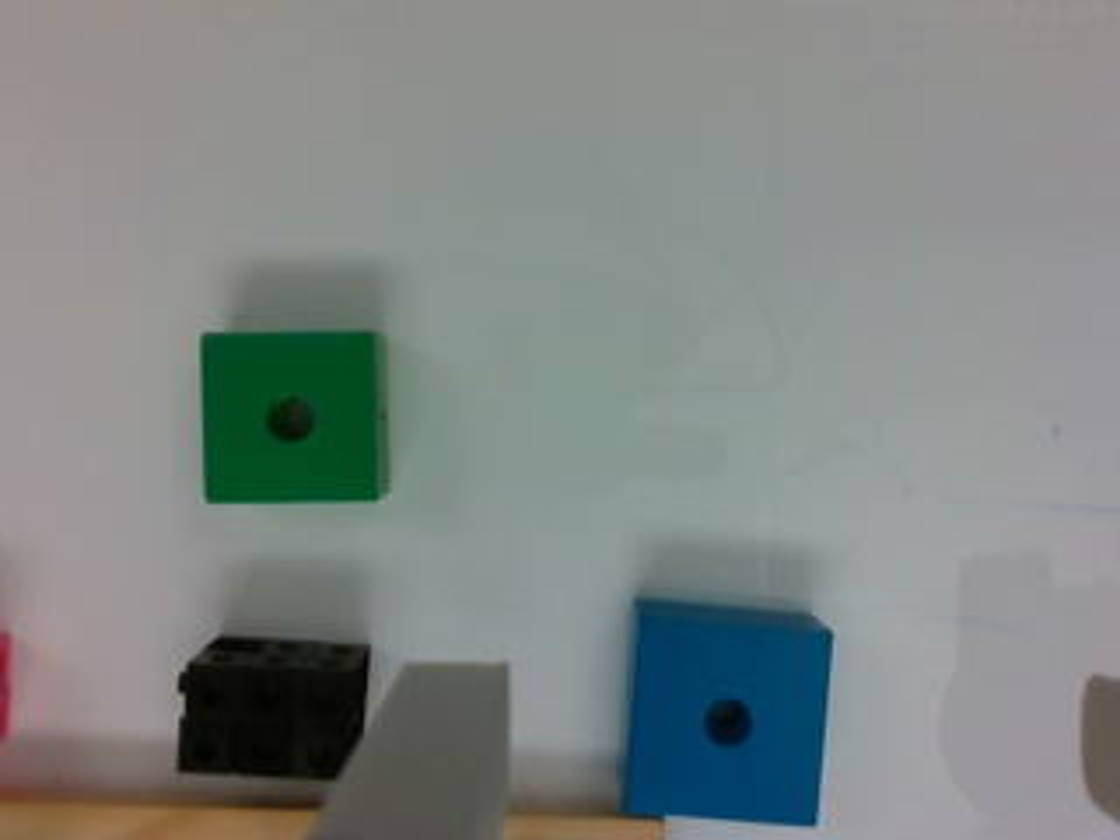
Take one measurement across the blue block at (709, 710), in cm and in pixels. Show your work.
Actual span: about 6.8 cm
Edges: (631, 705), (823, 719)
Span in the image = sqrt((823 - 631)^2 + (719 - 705)^2) = 193 px
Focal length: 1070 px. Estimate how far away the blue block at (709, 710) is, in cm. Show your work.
Depth = focal length * actual span / span in the image = 1070 * 6.8 / 193 = 37.7 cm
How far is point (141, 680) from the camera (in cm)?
40.8
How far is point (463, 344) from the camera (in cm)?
40.5
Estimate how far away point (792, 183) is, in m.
0.404
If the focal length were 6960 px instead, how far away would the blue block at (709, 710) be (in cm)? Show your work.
Depth = focal length * actual span / span in the image = 6960 * 6.8 / 193 = 245.2 cm
